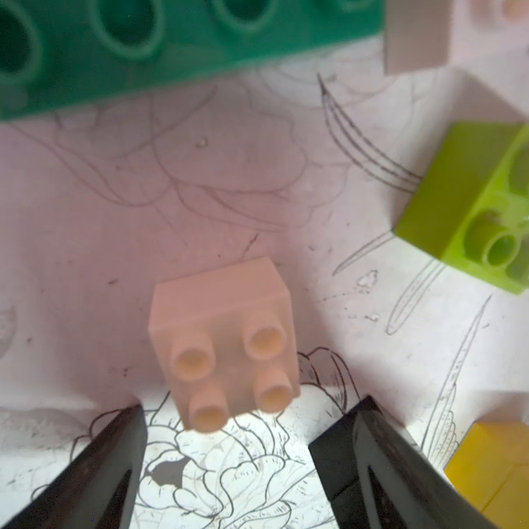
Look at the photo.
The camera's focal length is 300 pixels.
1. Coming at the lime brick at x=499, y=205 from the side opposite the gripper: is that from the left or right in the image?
Right.
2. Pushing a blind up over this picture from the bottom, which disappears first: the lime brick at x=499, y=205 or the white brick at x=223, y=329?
The white brick.
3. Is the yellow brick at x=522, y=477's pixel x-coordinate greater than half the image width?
Yes.
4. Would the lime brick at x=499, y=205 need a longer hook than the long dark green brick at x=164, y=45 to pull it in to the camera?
Yes.
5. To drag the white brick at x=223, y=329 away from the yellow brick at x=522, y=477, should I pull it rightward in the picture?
No.
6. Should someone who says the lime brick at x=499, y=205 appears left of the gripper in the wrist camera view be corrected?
Yes.
